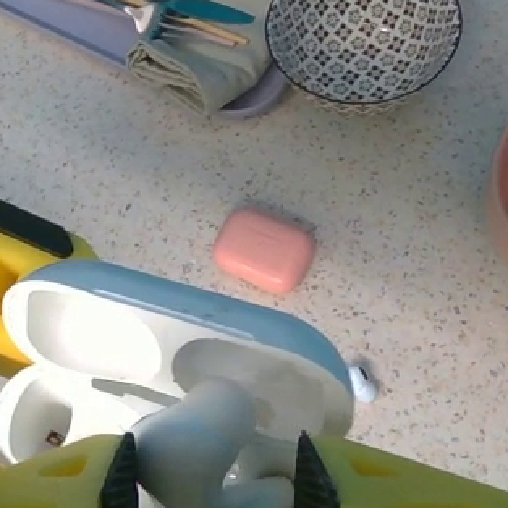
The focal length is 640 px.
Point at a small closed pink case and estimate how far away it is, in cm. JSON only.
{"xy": [264, 249], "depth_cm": 38.8}
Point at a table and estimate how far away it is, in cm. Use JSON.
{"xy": [465, 403], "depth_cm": 35.1}
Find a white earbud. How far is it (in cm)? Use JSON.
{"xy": [209, 439], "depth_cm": 9.5}
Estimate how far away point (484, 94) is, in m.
0.418
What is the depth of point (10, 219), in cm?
12.5
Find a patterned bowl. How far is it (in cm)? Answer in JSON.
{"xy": [363, 23], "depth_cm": 43.6}
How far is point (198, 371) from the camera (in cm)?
10.3
